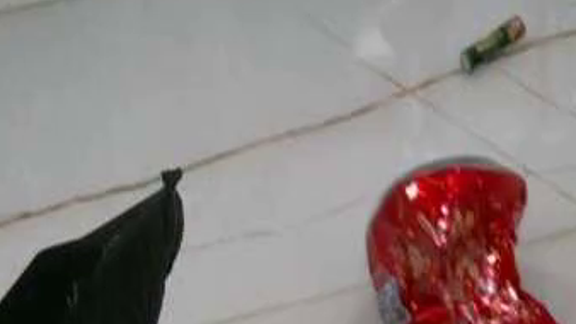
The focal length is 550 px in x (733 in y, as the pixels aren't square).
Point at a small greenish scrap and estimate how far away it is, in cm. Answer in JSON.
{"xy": [493, 45], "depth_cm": 31.5}
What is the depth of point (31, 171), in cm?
34.3
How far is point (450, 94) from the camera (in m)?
0.305
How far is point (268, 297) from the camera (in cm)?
23.5
